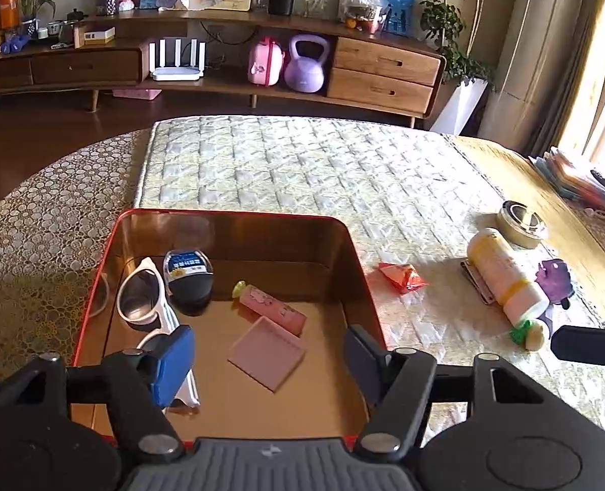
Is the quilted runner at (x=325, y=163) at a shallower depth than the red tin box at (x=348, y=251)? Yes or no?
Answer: No.
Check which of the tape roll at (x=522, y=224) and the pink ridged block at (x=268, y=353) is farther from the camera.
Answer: The tape roll.
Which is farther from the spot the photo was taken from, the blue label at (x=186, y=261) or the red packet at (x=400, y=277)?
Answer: The red packet.
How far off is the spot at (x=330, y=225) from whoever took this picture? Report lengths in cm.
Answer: About 30.9 centimeters.
